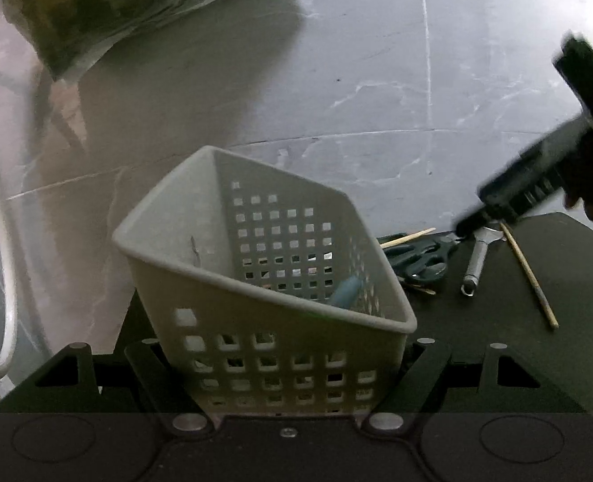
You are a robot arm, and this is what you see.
Find the depth of the point at x=86, y=254. A rough figure will do.
Answer: 37 cm
Find the depth of the point at x=241, y=424. A rough figure will do.
Answer: 6 cm
Find the depth of the point at x=391, y=19. A rough figure will do.
Answer: 31 cm
Find the depth of the point at x=145, y=134. A rough figure will do.
Answer: 33 cm
Find the depth of the point at x=443, y=94. A rough figure will do.
Answer: 36 cm
Find the depth of the point at x=436, y=76. A rough figure will do.
Answer: 35 cm
I want to know how far the point at x=86, y=254 is from the point at x=436, y=76. A rough figure will do.
Answer: 50 cm
Checking: how far is the point at x=226, y=4 from my camera right now? A rough figure will do.
Answer: 28 cm
